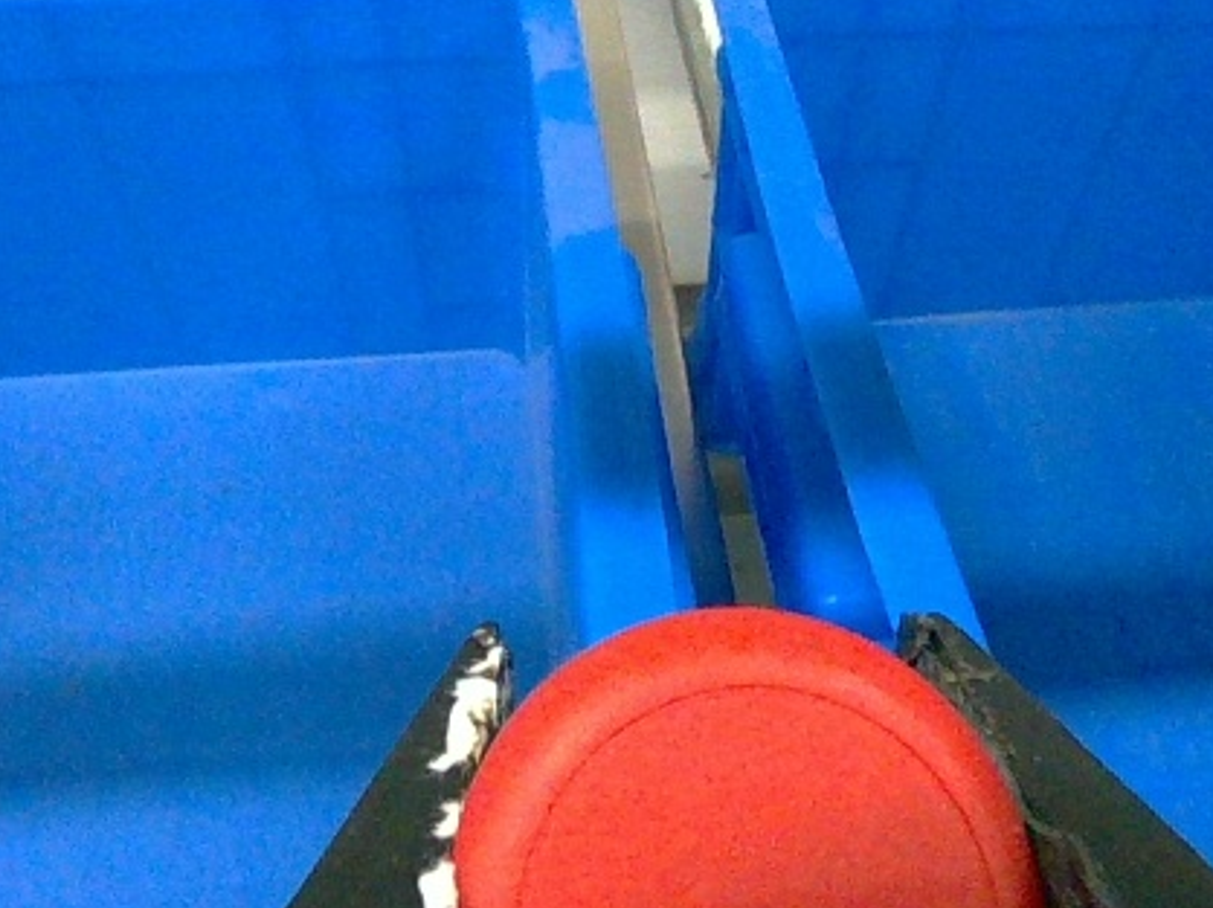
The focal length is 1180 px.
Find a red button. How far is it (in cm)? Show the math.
Pixel: (741, 860)
Endpoints: (462, 838), (1025, 838)
Size in pixels = 1025 - 462 = 563 px
Physical size ≈ 3.3 cm
Distance from the camera = focal length × physical size / size in pixels = 1180 × 3.3 / 563 = 6.9 cm
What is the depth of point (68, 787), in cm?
33.8
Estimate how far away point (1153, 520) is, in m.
0.401
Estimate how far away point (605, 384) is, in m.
0.229
